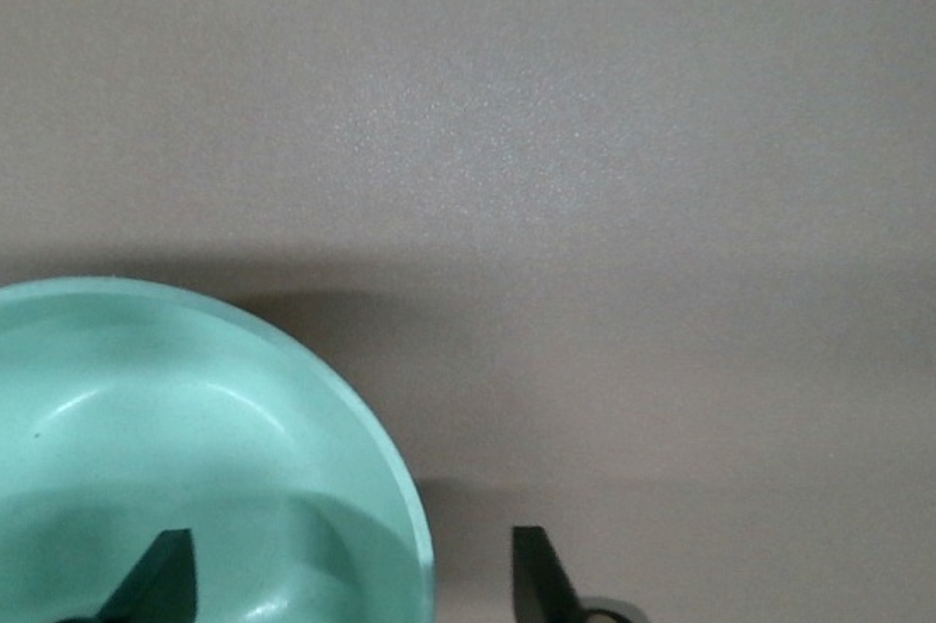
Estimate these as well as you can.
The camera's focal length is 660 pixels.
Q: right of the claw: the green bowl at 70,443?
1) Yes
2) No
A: 2
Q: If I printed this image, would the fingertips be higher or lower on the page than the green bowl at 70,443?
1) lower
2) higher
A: 1
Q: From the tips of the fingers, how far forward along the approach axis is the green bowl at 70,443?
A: 1.0 centimeters
